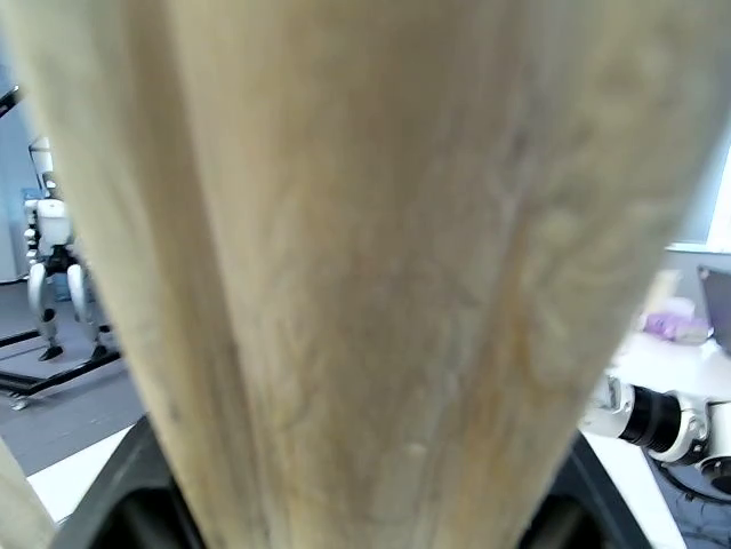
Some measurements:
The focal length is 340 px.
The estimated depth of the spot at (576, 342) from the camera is 5 centimeters.
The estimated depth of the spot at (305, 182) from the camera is 4 centimeters.
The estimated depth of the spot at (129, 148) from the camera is 4 centimeters.
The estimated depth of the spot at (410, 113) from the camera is 4 centimeters.
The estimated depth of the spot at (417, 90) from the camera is 4 centimeters.
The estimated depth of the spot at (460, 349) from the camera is 5 centimeters.
